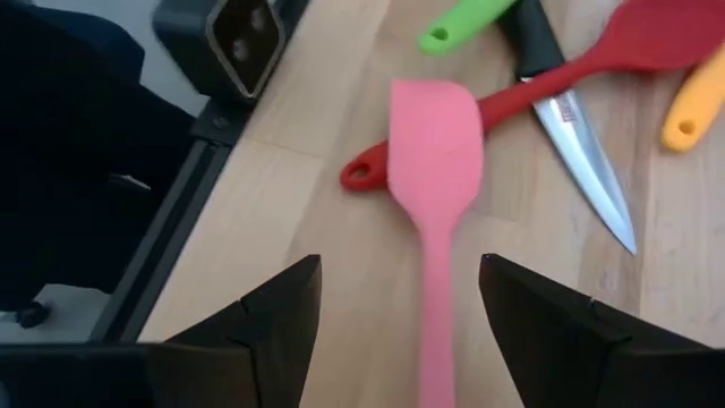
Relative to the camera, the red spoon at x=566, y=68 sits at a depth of 0.16 m.
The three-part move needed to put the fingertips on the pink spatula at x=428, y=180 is 0.01 m right, 0.01 m up and 0.04 m forward.
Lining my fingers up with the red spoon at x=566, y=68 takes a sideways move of 0.08 m right.
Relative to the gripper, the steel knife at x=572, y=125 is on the right.
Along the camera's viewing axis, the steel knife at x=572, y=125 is 0.16 m out.
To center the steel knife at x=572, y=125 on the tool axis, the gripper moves 0.08 m right and 0.03 m up.
